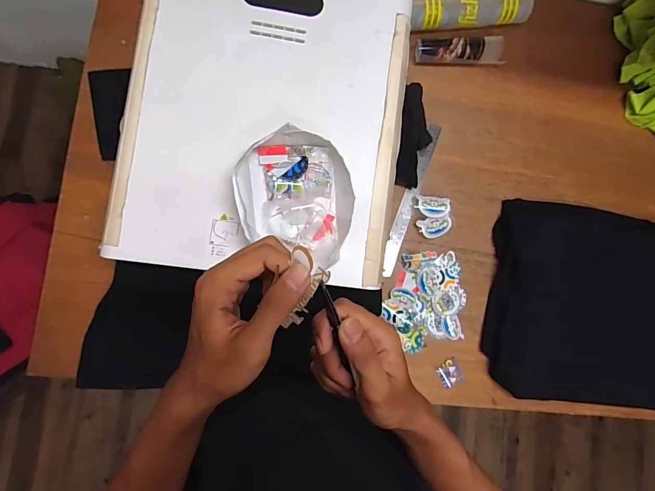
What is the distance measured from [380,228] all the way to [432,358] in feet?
1.044

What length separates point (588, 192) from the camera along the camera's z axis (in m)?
0.762

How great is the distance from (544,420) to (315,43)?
1706mm

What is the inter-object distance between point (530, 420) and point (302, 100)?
1.628m

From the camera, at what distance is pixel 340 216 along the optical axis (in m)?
0.536

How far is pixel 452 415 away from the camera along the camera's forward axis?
143.3 centimetres

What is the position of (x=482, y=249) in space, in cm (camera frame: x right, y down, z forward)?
(31.4, 0.8, 73.5)

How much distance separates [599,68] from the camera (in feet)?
2.608

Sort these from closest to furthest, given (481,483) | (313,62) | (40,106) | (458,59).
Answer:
1. (481,483)
2. (313,62)
3. (458,59)
4. (40,106)

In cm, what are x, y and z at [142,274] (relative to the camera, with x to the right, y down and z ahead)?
(-30.1, 4.8, 60.2)

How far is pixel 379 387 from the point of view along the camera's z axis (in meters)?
0.276

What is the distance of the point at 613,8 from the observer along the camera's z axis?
79.5 centimetres

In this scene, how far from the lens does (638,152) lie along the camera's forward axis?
785 mm

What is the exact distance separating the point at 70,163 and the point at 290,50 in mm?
430

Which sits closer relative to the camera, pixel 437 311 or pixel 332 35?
pixel 332 35

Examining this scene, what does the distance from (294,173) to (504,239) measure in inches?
17.59

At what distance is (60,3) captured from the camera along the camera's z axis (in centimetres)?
151.7

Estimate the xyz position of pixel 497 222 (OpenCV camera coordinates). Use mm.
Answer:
(346, -47, 738)

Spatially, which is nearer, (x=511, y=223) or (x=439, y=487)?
(x=439, y=487)

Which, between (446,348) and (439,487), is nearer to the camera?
(439,487)

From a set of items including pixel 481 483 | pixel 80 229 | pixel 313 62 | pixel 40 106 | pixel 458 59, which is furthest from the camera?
pixel 40 106

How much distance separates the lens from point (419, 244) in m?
0.724

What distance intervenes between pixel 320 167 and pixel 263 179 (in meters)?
0.084
